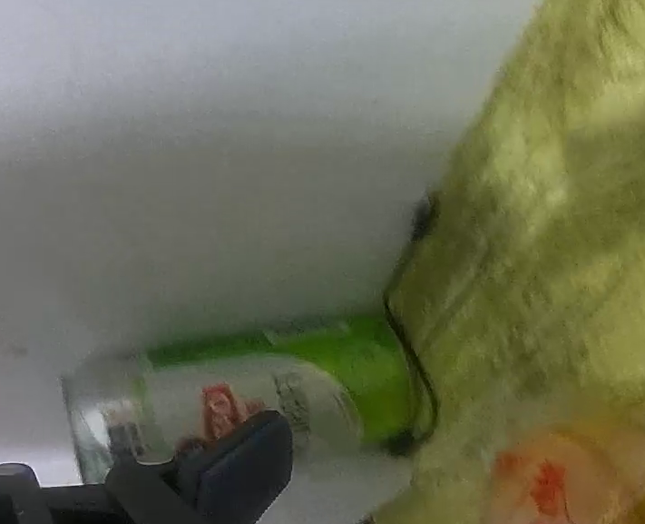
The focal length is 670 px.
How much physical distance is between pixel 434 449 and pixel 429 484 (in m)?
0.023

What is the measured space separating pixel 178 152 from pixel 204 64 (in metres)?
0.037

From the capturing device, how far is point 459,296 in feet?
0.904

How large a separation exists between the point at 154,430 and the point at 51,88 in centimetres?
14.5

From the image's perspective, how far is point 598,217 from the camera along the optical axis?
0.193 metres

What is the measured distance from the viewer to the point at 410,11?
19.9cm

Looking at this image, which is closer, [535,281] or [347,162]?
[535,281]

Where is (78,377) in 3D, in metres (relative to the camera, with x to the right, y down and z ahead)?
(-0.107, 0.048, 0.279)

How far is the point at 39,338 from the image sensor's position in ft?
0.923

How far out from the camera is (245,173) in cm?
24.0

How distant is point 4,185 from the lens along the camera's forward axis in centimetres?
20.8

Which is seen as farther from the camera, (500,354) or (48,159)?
(500,354)

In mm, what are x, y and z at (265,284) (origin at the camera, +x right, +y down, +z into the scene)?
(-25, 10, 299)

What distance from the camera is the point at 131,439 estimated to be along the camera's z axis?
0.876 ft

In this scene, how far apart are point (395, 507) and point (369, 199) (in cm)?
18.5

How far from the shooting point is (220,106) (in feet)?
0.691

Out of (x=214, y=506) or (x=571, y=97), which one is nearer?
(x=214, y=506)

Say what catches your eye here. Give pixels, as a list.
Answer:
- bun [569, 521]
